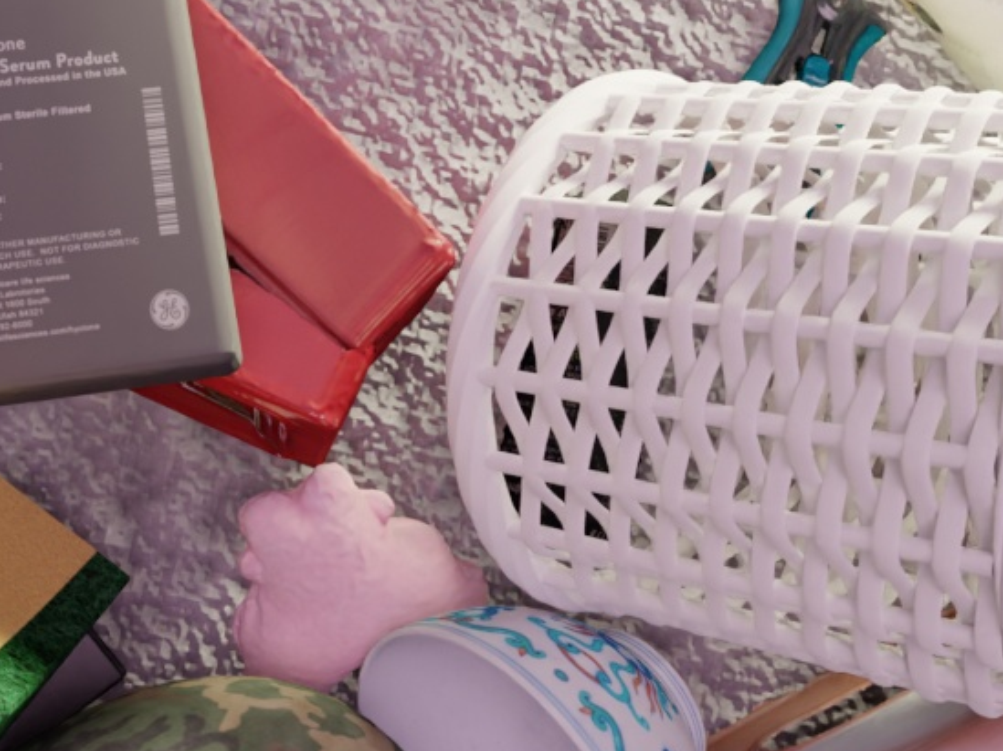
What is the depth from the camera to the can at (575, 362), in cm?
63.2
